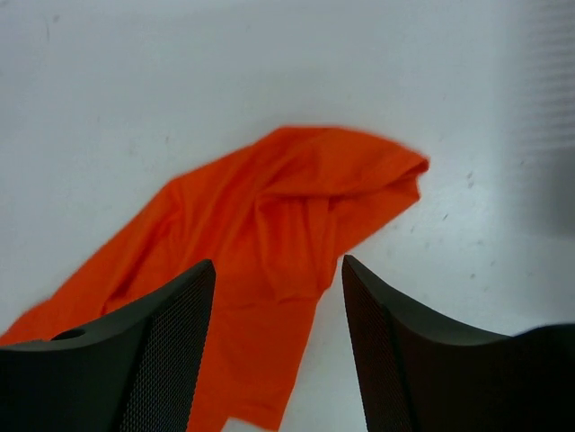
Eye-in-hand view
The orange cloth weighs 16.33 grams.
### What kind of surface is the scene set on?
It is a plain, smooth, whitish surface.

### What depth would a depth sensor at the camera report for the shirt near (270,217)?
339mm

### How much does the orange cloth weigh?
The orange cloth weighs 16.33 grams.

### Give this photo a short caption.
Crumpled orange cloth on a white surface

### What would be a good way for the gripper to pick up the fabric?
Pinch a raised fold and lift gently

